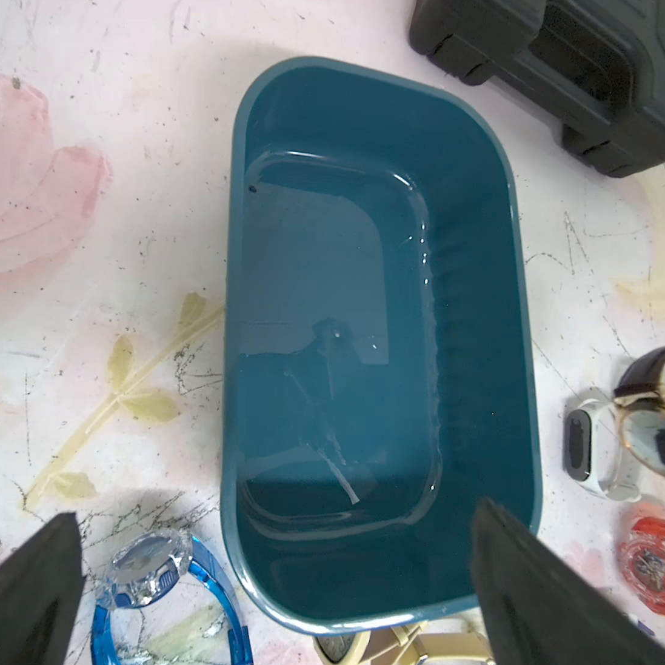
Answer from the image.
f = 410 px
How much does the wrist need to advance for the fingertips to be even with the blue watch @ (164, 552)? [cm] 5.4 centimetres
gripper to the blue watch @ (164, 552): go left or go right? left
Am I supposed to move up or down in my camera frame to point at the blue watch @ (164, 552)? down
